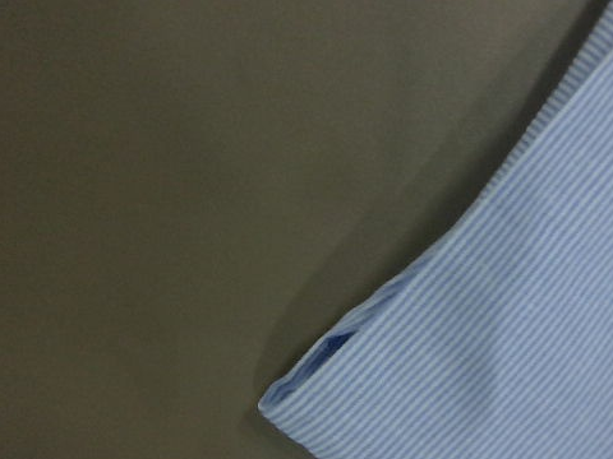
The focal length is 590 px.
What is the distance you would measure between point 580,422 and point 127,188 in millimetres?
157

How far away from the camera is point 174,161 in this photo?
0.18m

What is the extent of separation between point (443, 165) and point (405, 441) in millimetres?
86

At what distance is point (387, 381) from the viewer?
17.5cm

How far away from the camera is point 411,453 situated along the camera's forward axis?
178 millimetres

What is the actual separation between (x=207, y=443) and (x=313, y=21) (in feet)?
0.44

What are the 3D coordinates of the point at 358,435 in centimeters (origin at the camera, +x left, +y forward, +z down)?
(-1.6, 17.6, 6.2)

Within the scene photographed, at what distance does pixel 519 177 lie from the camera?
0.557 feet

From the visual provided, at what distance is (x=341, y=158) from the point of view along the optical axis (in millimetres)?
183

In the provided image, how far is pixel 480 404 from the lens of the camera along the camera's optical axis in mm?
176

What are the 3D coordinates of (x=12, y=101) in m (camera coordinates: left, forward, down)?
(0.085, 0.178, -0.037)

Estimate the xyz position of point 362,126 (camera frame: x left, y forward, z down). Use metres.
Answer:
(-0.017, 0.183, -0.032)

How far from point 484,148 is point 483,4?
0.04 meters

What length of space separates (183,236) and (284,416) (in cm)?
6.2

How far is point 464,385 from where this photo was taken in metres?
0.18

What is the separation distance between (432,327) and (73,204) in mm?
113

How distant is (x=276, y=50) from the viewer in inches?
7.08

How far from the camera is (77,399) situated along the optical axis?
0.613ft
